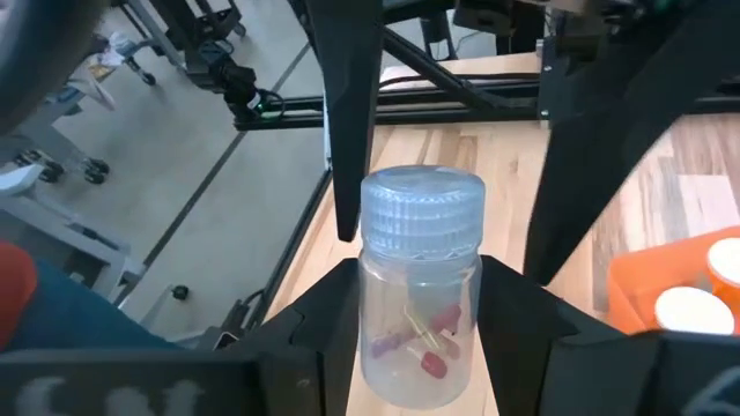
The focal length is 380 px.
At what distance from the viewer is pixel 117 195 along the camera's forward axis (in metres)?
2.474

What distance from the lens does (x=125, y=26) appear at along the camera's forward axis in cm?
330.5

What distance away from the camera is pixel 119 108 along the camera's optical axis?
3.447 meters

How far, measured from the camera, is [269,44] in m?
3.210

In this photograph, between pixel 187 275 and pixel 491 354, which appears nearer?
pixel 491 354

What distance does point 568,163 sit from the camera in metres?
0.110

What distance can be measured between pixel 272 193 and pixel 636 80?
2.020m

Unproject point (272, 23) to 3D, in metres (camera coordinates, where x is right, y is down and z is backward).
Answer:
(-0.955, -1.772, -3.492)

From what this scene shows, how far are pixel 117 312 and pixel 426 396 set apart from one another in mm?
1112

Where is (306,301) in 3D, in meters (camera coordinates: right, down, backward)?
(-0.014, 0.019, -0.077)

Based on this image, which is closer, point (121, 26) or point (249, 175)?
point (249, 175)

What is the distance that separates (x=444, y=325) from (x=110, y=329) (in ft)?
3.464

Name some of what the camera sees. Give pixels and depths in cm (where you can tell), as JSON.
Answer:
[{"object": "orange bin", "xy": [643, 284], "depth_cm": 32.8}, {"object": "clear medicine bottle", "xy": [422, 312]}]

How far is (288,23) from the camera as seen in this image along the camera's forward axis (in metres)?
3.379

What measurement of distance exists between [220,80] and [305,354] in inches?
28.59

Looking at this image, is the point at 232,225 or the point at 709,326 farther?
the point at 232,225

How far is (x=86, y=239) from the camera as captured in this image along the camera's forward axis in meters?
1.085

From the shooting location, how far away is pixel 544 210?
0.113 meters
